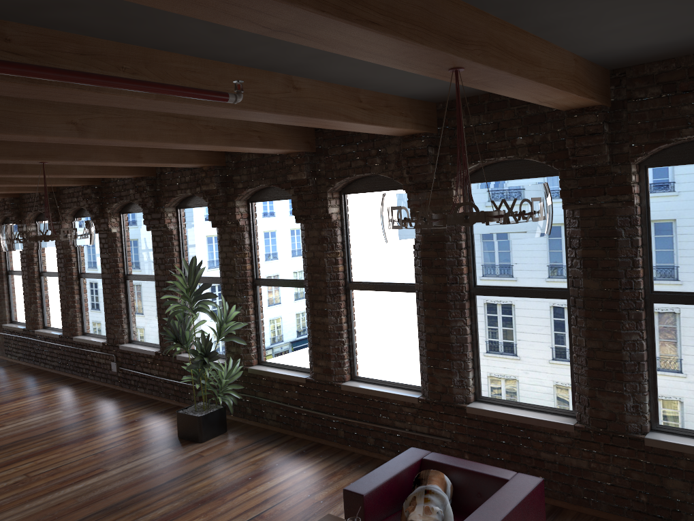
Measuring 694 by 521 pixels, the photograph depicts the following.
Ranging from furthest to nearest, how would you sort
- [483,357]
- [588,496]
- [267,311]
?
[267,311], [483,357], [588,496]

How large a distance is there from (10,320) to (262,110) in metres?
10.7

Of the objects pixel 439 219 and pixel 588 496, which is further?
pixel 588 496

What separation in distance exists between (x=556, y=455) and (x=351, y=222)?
2.91m

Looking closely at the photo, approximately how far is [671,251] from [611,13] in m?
2.14

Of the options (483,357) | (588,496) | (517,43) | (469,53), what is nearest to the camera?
(469,53)

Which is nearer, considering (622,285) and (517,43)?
(517,43)

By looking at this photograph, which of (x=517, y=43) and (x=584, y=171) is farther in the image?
(x=584, y=171)

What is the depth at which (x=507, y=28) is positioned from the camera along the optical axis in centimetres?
302

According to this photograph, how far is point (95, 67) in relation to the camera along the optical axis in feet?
9.43

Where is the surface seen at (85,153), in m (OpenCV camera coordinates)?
(-2.55, -1.05, 5.85)

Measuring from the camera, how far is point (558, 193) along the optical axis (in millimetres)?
4909

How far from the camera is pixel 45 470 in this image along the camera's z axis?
636cm

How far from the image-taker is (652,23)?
3209 millimetres

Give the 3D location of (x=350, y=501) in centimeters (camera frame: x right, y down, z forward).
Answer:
(2, 162, 416)

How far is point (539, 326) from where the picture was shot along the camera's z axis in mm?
5115

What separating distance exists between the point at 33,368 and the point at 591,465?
32.4ft

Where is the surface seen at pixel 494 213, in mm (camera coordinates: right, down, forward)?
(612, -197, 2505)

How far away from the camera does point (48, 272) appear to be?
35.9 ft

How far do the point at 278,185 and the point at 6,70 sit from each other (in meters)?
4.65

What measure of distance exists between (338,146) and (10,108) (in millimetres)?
2990

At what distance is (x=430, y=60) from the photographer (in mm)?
2644

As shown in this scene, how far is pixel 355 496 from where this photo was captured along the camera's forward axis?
4125 mm
